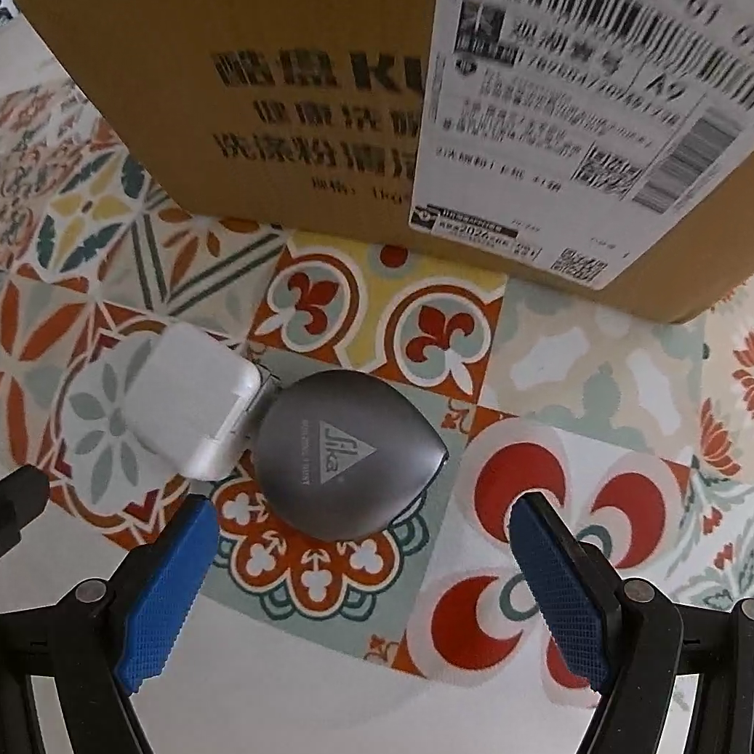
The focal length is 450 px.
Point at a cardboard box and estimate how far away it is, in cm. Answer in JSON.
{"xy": [213, 17], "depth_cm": 7.5}
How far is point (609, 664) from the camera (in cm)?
5.8
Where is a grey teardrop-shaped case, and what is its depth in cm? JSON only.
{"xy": [342, 453], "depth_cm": 12.9}
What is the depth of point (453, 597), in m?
0.139
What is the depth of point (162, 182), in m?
0.166
